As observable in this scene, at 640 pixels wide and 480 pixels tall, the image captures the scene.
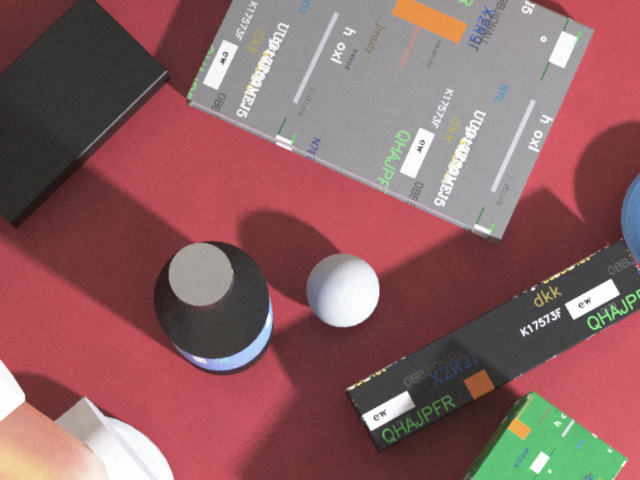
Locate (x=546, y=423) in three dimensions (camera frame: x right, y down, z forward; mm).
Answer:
(125, 101, 1017)

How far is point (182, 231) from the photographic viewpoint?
1.11 metres

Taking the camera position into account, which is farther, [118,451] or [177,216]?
[177,216]

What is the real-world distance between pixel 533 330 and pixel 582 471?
0.299 feet

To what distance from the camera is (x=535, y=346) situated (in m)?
1.06

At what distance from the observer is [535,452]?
101.4cm

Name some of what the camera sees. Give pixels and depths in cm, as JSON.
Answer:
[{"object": "book", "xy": [401, 93], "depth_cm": 110.1}, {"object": "box", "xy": [498, 346], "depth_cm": 105.9}]

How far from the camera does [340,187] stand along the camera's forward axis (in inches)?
43.74

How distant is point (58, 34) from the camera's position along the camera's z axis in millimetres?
1102

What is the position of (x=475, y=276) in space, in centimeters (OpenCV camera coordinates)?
(9.3, 2.2, 110.3)

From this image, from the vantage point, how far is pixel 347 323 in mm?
1071

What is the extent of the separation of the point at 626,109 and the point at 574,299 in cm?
13.2

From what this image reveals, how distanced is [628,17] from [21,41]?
37.0 centimetres

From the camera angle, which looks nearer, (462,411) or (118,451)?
(118,451)

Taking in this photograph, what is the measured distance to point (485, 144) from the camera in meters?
1.10

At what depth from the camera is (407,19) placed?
1.11 meters

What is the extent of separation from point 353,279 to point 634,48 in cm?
23.1
